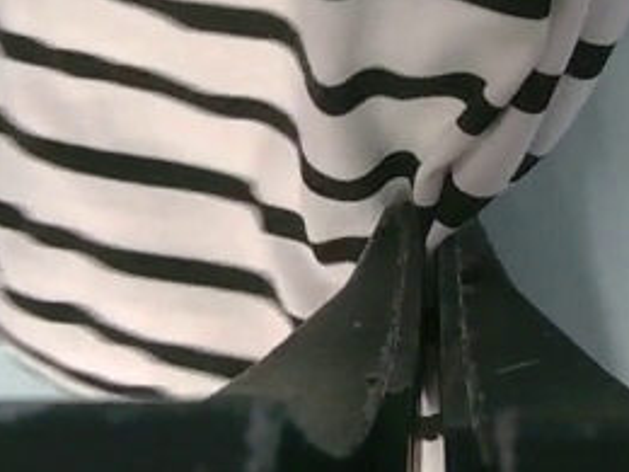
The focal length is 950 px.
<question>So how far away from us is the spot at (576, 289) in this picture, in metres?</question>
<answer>The depth is 0.178 metres.</answer>
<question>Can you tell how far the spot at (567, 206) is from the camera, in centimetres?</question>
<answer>Somewhere near 17.2 centimetres.</answer>
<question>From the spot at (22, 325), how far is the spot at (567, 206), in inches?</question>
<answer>About 6.2 inches.</answer>
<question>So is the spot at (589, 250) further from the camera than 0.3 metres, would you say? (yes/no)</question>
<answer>no</answer>
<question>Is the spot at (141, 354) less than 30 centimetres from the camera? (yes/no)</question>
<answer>yes</answer>
